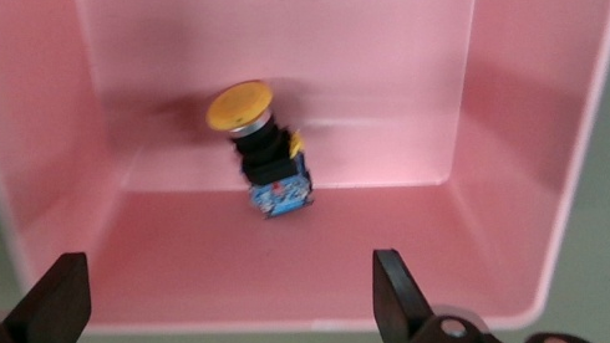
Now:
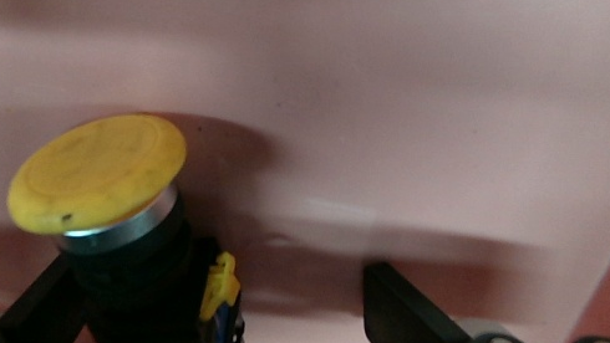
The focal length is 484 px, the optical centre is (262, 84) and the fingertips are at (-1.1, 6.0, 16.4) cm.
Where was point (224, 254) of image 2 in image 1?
[295, 132]
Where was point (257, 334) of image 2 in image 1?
[316, 175]
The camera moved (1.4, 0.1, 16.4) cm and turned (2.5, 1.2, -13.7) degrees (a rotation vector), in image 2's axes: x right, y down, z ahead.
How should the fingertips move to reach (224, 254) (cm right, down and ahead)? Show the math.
Match in image 1: (295, 132)
Lens distortion: small
Corrected for the turn = (295, 132) rotated by (-2.5, -1.2, 13.7) degrees = (270, 158)
Disparity in y = 158 - 254 = -96 px
Pixels from centre = 158 - 84 = 74 px
Depth = (focal length * move down - pixels from centre * move ahead) / disparity = (484 * 0.1 - 74 * 16.4) / (-96) = (48.4 - 1213.6) / (-96) = -1165.2 / (-96) = 12.1 cm
Right of the camera = (x - centre x) * depth / focal length = (224 - 262) * 12.1 / 484 = -1.0 cm
Down from the camera = (y - centre y) * depth / focal length = (254 - 84) * 12.1 / 484 = 4.2 cm
From the fingertips = (right, down, depth) - fingertips = (-1.0, 4.2, 12.1) - (-1.1, 6.0, 16.4) = (0.1, -1.8, -4.3) cm
If I closed now, would that point be between the fingertips? no
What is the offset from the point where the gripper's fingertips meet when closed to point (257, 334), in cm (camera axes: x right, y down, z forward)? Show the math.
Match in image 1: (316, 175)
Lens distortion: small
Corrected for the turn = (316, 175) rotated by (-2.5, -1.2, 13.7) degrees = (281, 206)
Disparity in y = 206 - 334 = -128 px
Pixels from centre = 206 - 84 = 122 px
Depth = (focal length * move down - pixels from centre * move ahead) / disparity = (484 * 0.1 - 122 * 16.4) / (-128) = (48.4 - 2000.8) / (-128) = -1952.4 / (-128) = 15.3 cm
Right of the camera ≈ -0.2 cm
Down from the camera ≈ 8.1 cm
From the fingertips = (right, down, depth) - fingertips = (-0.2, 8.1, 15.3) - (-1.1, 6.0, 16.4) = (0.9, 2.1, -1.1) cm
If I closed now, would that point be between the fingertips? no
